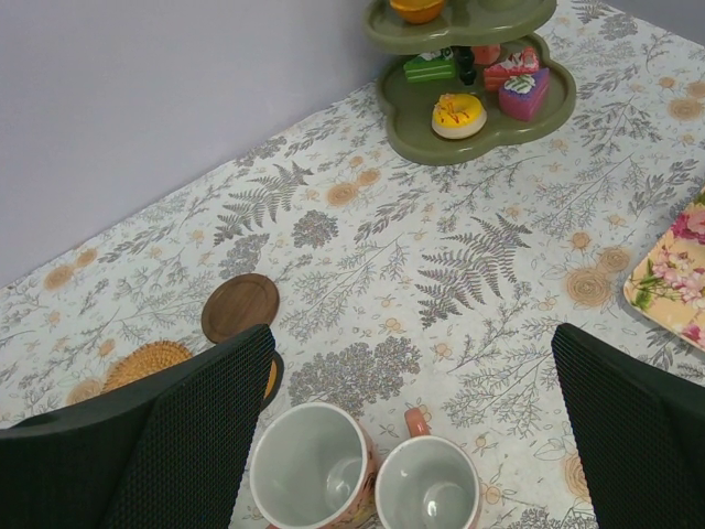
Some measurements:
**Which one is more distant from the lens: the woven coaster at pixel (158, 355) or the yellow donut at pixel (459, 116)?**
It would be the yellow donut.

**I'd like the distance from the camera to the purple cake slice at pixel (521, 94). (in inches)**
Roughly 22.7 inches.

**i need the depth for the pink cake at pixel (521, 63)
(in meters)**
It's roughly 0.608 meters from the lens.

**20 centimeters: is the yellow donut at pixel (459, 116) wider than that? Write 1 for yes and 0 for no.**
0

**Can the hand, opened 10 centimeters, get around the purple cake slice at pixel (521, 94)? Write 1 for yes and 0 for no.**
1

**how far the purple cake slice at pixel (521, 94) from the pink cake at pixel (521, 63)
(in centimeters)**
It's about 6.1 centimeters.

